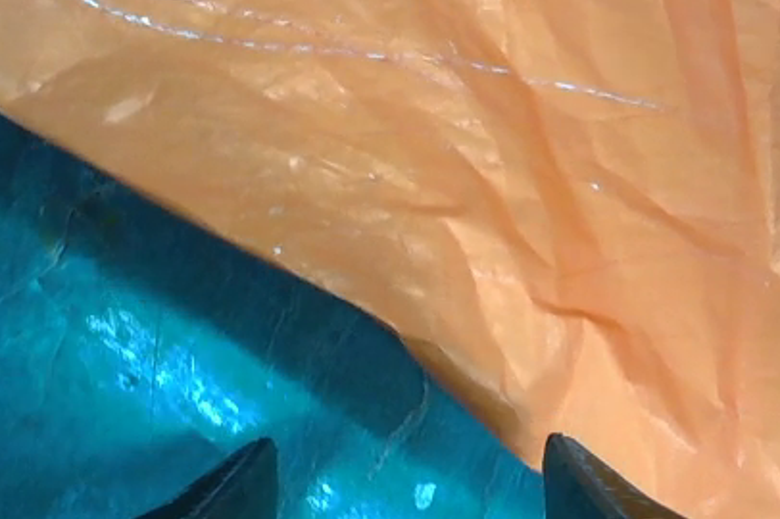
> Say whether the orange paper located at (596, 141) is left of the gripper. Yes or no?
no
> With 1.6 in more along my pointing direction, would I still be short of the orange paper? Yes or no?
yes
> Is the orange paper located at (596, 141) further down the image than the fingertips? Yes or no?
no
